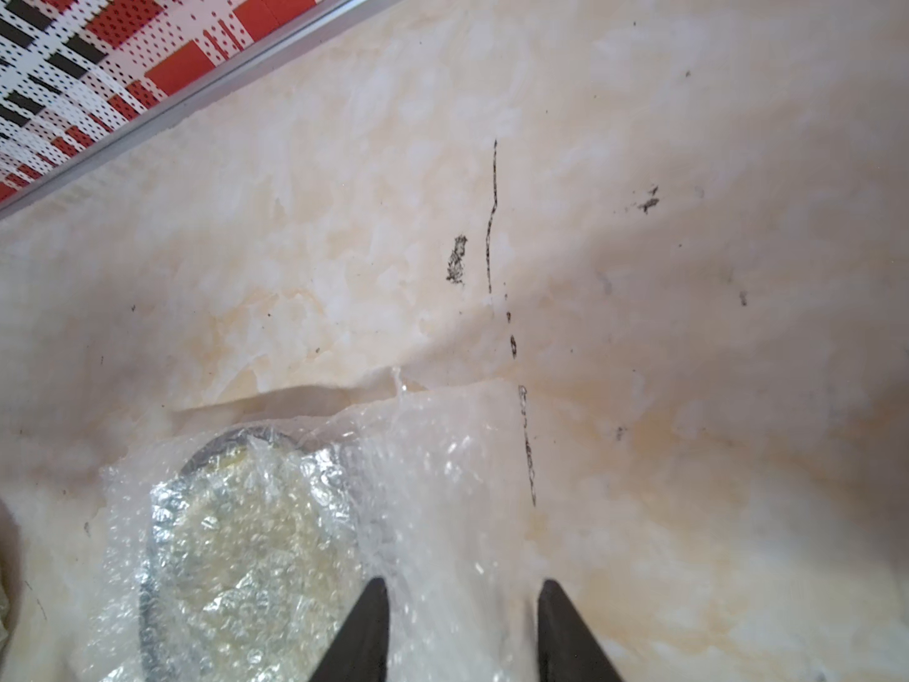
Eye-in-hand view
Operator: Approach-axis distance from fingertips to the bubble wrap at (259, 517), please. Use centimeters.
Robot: 7.7 centimeters
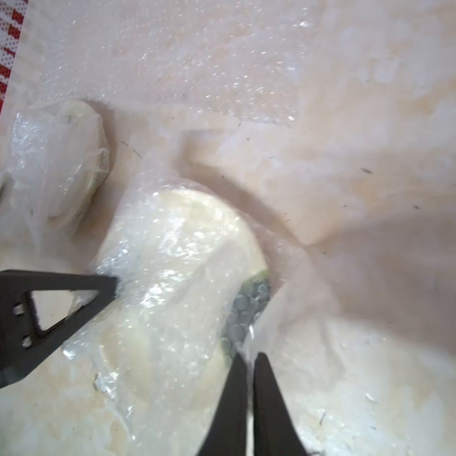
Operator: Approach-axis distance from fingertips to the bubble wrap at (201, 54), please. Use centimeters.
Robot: 22.9 centimeters
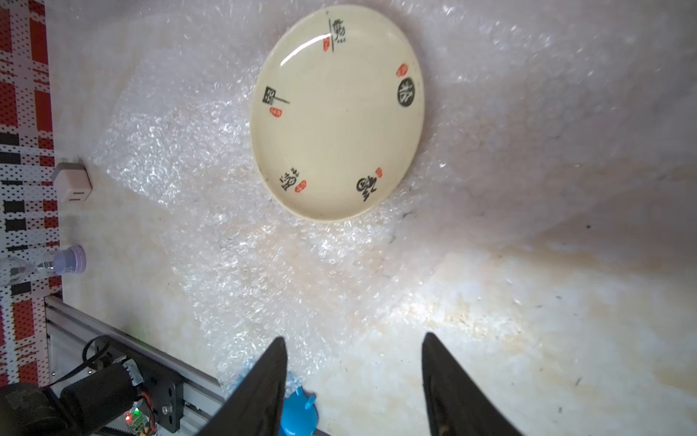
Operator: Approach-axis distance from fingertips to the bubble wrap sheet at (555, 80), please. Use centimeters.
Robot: 10.8 centimeters
